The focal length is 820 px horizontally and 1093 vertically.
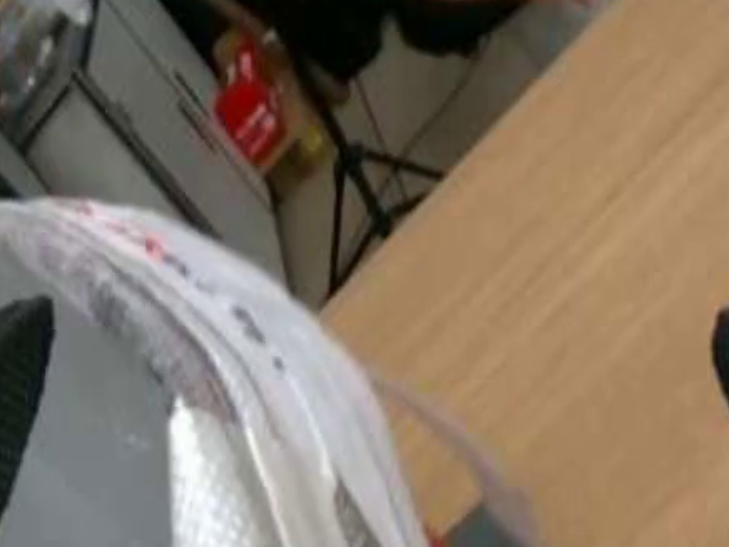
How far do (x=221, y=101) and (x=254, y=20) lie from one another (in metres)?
0.292

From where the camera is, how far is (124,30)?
6.790ft

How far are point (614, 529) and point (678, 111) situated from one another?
20.5 centimetres

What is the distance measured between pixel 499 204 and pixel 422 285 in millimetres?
68

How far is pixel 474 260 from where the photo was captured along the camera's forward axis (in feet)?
1.803

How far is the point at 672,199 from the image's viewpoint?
1.498ft

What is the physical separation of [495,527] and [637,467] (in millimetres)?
74

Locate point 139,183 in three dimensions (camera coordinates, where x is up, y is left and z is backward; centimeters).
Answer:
(14.3, 48.0, -169.8)

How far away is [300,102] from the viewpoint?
8.343 feet

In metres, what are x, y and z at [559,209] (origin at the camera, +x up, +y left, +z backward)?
(0.029, -0.120, -0.515)

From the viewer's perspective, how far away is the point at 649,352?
0.415 m

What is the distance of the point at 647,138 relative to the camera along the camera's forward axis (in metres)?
0.493

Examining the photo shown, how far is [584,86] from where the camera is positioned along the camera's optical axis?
56.3cm

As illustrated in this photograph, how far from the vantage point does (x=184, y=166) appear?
193.5 centimetres

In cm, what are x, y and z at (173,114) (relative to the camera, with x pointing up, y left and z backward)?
(30.5, 49.5, -206.3)

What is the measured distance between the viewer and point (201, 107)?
7.523 ft

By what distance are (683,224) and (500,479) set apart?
14.1 centimetres
